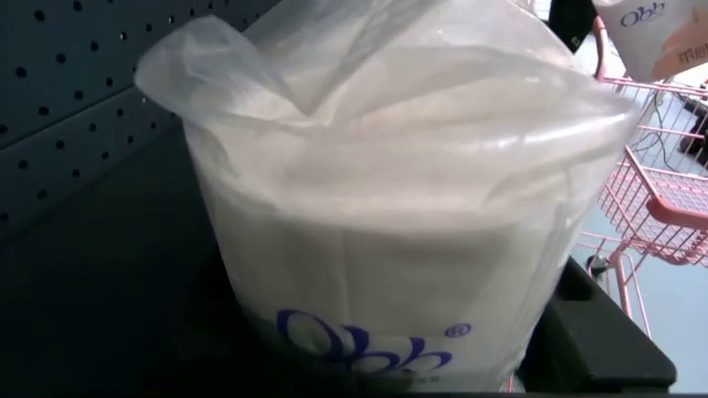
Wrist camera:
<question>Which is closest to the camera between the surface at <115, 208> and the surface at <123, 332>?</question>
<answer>surface at <123, 332></answer>
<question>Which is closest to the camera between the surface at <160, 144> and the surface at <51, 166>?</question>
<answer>surface at <51, 166></answer>
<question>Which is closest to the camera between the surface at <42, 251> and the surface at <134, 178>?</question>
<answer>surface at <42, 251></answer>
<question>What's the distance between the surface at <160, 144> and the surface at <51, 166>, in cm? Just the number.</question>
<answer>8.3</answer>
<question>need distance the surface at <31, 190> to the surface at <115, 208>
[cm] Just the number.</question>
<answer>4.9</answer>
